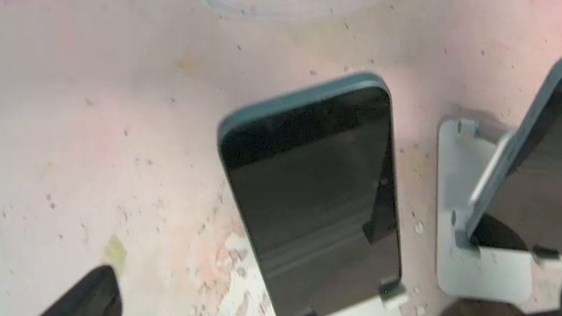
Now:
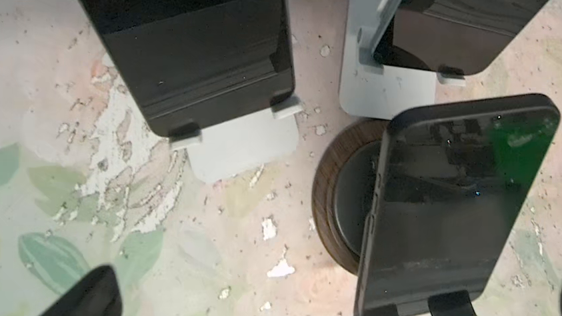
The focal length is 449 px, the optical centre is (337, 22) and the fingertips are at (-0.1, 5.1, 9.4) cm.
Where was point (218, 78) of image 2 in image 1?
[338, 274]
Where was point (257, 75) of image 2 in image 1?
[369, 266]
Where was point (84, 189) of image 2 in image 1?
out of view
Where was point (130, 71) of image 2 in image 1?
[271, 274]
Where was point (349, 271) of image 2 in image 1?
out of view
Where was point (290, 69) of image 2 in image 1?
[397, 258]
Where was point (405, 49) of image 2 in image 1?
[498, 227]
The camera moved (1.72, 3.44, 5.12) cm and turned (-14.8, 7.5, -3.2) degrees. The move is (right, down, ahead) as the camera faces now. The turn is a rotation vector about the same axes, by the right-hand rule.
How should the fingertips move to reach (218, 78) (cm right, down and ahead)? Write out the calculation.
Same point in image 1: (338, 274)
Lens distortion: small, but non-square pixels can throw off triangulation
Depth by eye ≈ 20.2 cm
Right of the camera ≈ -5.4 cm
Down from the camera ≈ 2.3 cm
From the fingertips = (right, down, depth) - fingertips = (-5.4, 2.3, 20.2) - (-0.1, 5.1, 9.4) = (-5.3, -2.8, 10.8) cm
Between the fingers? no
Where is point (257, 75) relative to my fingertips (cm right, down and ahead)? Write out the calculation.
Same point in image 1: (369, 266)
Lens distortion: small, but non-square pixels can throw off triangulation
Depth by eye ≈ 21.0 cm
Right of the camera ≈ -3.7 cm
Down from the camera ≈ 2.3 cm
From the fingertips = (right, down, depth) - fingertips = (-3.7, 2.3, 21.0) - (-0.1, 5.1, 9.4) = (-3.6, -2.8, 11.6) cm
Between the fingers? no
